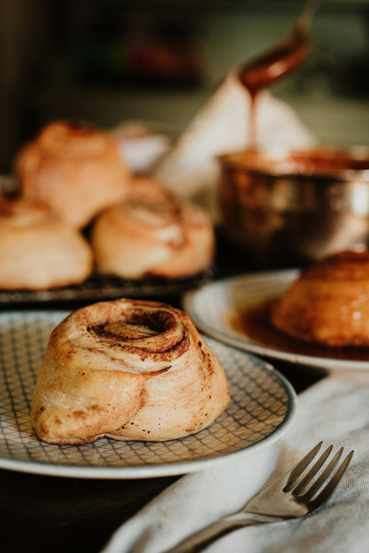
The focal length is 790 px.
**Question:** How far from the camera would you say the fork tine at (332, 483) is in mm? A rough figure will do.
**Answer:** 375

**Question:** What's the distance from my viewpoint to the spot at pixel (115, 398) in mm? A rough figure will do.
**Answer:** 386

**Question:** Give me the range from the camera to the spot at pixel (106, 371). (Unit: mm) A rough figure will do.
**Answer:** 387

**Question:** How far is the spot at pixel (244, 391) from where the picture was taken in mm? A rough figure will do.
**Answer:** 427

**Question:** how far apart the fork tine at (332, 483) and the spot at pixel (219, 399)
(Unit: mm) A rough figure will do.
**Answer:** 71

**Question:** What's the distance to the spot at pixel (219, 399) from the camera position in mm? A rough figure will do.
**Answer:** 410

**Question:** Based on this photo, what's the distance between the spot at pixel (106, 371) and the spot at pixel (244, 391) in mm? A rough figure will do.
**Answer:** 83

